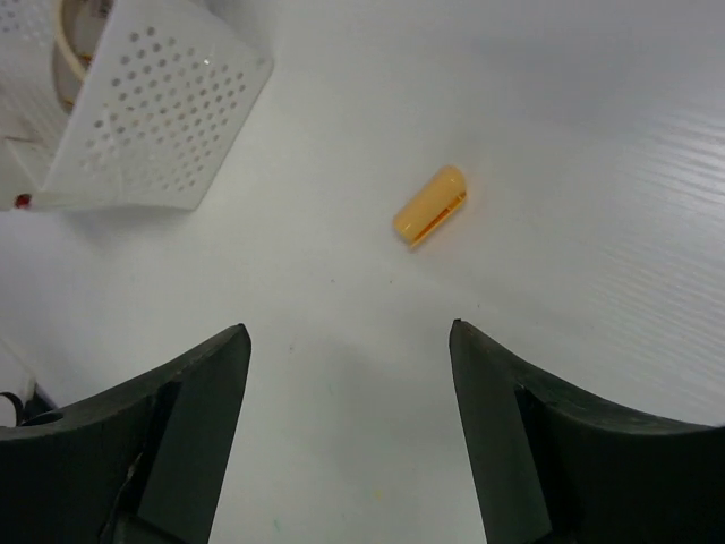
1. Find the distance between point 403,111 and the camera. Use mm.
245
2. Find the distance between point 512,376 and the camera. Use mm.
95
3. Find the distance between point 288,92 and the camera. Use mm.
283
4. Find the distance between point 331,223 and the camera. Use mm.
269
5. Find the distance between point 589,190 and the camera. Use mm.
201
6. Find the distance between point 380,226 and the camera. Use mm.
253
